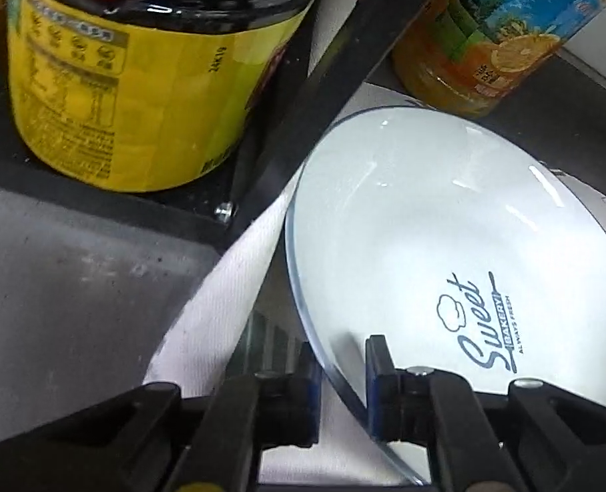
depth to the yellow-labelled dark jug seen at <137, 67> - 111 millimetres
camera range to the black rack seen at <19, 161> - 151 millimetres
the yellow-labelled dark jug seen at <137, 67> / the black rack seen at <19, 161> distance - 72 millimetres
